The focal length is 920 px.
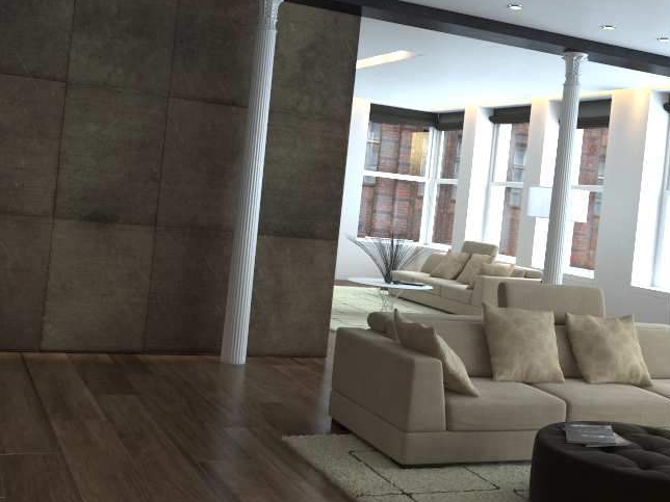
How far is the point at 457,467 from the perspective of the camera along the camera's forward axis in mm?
4872

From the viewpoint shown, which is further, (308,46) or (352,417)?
(308,46)

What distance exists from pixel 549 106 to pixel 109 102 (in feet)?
24.0

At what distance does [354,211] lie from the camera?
1525 cm

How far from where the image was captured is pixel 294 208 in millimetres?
7626

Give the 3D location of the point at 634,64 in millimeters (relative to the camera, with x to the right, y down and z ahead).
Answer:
(2826, -1759, 8521)

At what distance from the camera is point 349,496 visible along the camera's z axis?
431 centimetres

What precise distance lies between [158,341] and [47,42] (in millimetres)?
2399

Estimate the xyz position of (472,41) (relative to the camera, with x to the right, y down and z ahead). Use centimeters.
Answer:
(133, -203, 876)

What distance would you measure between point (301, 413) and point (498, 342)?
133 centimetres

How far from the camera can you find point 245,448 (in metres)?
4.94

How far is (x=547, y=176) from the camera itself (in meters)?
12.6

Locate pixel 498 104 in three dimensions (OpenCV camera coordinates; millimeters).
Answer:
(2463, -2205, 13684)

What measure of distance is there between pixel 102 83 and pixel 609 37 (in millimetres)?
4293

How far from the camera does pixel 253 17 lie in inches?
289

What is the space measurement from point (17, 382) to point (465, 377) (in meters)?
2.89

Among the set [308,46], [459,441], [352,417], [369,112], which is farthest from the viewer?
[369,112]

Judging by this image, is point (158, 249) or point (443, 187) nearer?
point (158, 249)

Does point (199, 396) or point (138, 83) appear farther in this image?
point (138, 83)

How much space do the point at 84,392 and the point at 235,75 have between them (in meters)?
2.81

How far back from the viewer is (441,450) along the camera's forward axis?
4.80 meters

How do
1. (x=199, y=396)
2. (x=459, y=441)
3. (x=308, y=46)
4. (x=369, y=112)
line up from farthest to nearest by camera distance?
(x=369, y=112), (x=308, y=46), (x=199, y=396), (x=459, y=441)

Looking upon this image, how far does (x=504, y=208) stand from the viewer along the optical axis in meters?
14.0
